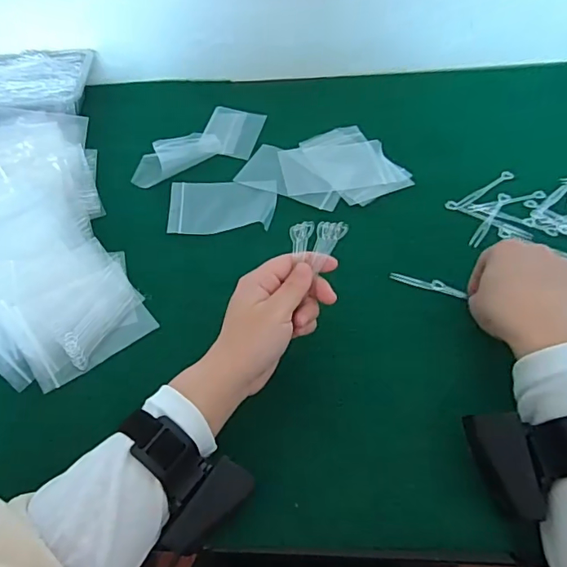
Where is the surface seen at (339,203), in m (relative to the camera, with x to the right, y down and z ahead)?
(0.055, -0.085, 0.552)

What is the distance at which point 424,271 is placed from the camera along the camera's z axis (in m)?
0.50

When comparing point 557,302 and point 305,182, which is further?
point 305,182

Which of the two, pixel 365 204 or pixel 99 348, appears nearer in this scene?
pixel 99 348

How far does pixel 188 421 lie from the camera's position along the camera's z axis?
0.33 meters

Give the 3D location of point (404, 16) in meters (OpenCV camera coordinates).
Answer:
(0.143, -0.335, 0.674)

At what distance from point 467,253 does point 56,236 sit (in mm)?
394

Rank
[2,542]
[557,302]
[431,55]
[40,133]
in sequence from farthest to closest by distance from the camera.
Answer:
[431,55] > [40,133] > [557,302] > [2,542]

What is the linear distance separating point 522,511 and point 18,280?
41.9 centimetres

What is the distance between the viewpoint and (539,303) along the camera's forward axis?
15.31 inches

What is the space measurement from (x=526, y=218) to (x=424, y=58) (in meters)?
0.28

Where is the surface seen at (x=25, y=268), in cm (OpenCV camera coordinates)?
(-23.3, -1.3, 40.6)

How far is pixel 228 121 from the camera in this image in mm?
632

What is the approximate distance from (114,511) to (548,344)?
0.31 meters

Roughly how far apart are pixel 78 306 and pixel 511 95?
714 millimetres

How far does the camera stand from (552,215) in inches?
21.95

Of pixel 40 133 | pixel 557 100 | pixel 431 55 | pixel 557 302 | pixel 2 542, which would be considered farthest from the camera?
pixel 557 100

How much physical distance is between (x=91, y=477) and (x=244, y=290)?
0.570 ft

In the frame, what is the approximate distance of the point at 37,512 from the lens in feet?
0.91

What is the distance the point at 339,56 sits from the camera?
0.70m

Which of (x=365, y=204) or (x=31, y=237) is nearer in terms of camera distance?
(x=31, y=237)

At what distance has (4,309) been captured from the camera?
0.39m

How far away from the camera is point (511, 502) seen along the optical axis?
342 millimetres
